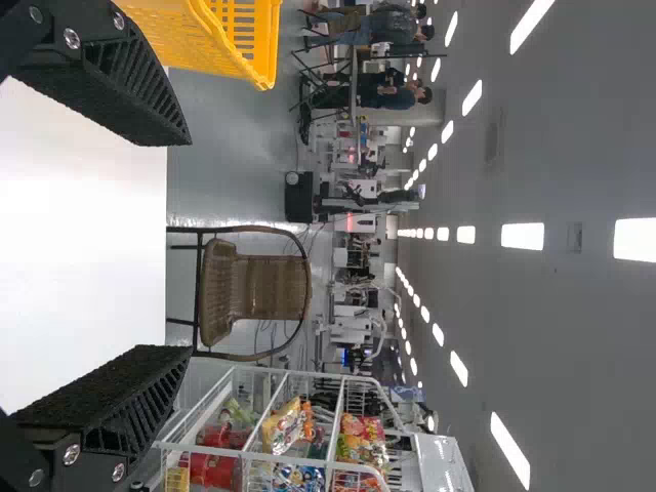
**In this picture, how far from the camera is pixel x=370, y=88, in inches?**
228.0 in.

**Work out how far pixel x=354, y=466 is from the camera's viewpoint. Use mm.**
1225 mm.

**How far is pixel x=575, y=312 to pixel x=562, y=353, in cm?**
43.4 cm.

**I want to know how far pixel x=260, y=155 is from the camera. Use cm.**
365.1 cm.

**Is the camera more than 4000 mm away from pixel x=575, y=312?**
No.

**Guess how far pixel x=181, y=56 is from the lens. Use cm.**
47.0 cm.

